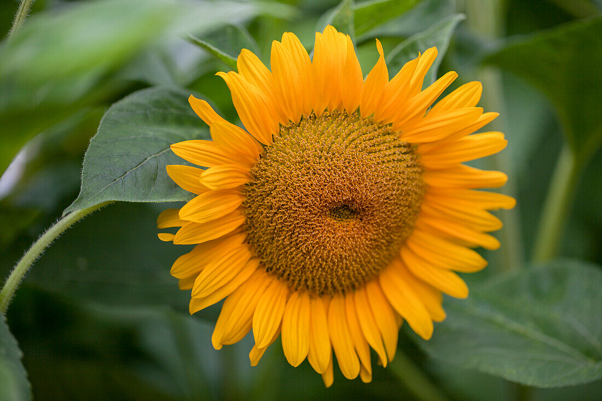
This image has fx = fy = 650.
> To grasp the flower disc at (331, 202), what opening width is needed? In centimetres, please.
Roughly 8.0 cm
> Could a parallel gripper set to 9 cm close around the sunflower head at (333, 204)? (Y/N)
N
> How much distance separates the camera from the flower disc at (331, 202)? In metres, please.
Roughly 0.320 m
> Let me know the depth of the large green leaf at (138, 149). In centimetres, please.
Roughly 29.6 cm
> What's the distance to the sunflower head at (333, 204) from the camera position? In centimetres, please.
Roughly 32.3 cm
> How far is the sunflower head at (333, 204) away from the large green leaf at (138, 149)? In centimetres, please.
Roughly 9.8 cm
